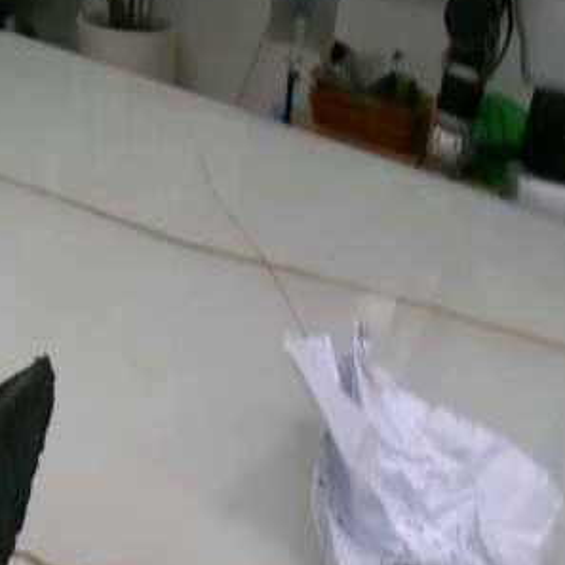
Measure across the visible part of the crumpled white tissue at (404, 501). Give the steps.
Physical size ≈ 11.5 cm
Edge pixels: (318, 517), (550, 476)
Apparent size = √((550 − 318)² + (517 − 476)²) = 236 px
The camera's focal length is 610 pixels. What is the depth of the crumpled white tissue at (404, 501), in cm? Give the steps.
Depth = focal length × physical size ÷ apparent size = 610 × 11.5 ÷ 236 = 29.7 cm
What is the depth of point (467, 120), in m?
0.80
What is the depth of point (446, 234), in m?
0.58
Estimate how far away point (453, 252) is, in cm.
56.0
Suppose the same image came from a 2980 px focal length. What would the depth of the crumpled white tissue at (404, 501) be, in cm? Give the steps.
Depth = focal length × physical size ÷ apparent size = 2980 × 11.5 ÷ 236 = 145.2 cm
